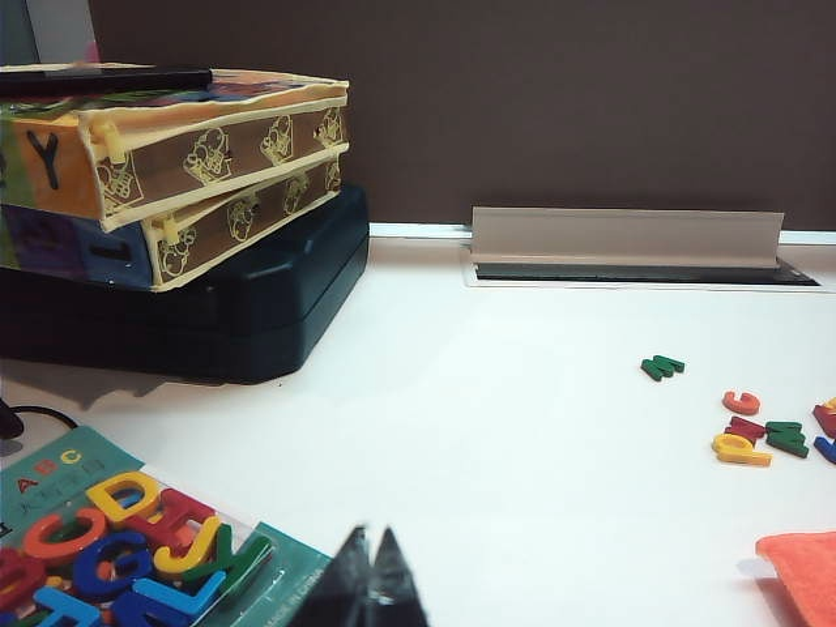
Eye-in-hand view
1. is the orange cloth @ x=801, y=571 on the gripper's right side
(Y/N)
Y
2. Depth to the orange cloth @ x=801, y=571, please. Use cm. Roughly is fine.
The distance between the lens and the orange cloth @ x=801, y=571 is 27 cm.
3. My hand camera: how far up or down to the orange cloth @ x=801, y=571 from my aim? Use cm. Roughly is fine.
The up/down offset of the orange cloth @ x=801, y=571 from the tool axis, in the gripper frame, is 16 cm down.
